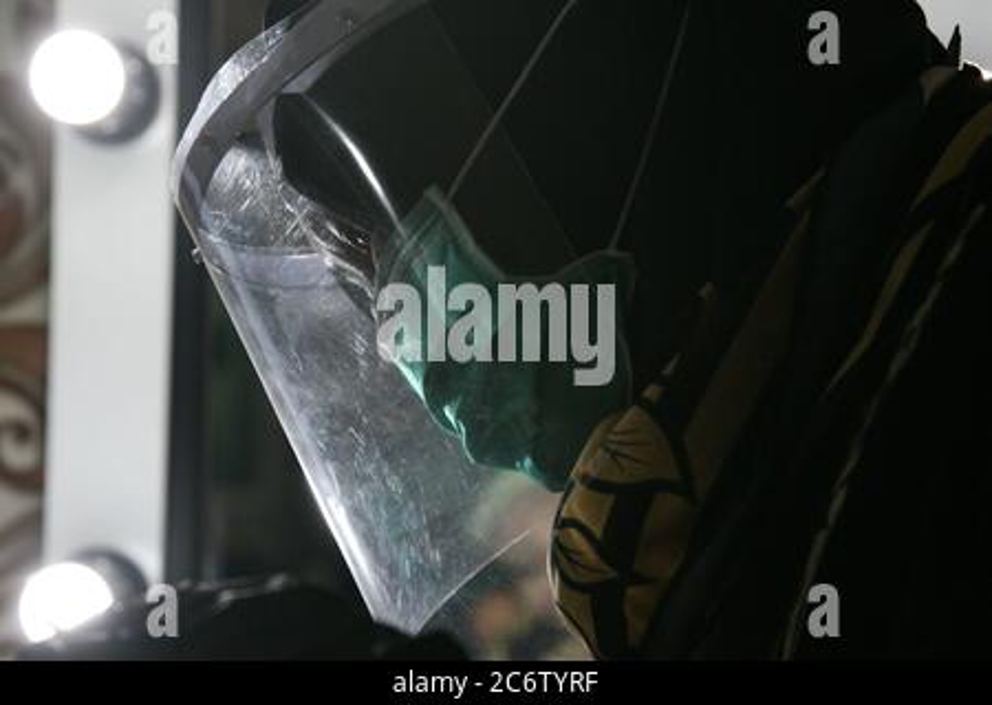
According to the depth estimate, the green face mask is 80.7 centimetres from the camera.
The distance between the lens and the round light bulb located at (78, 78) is 117.1 centimetres.
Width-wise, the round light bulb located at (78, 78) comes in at 6.0 centimetres.
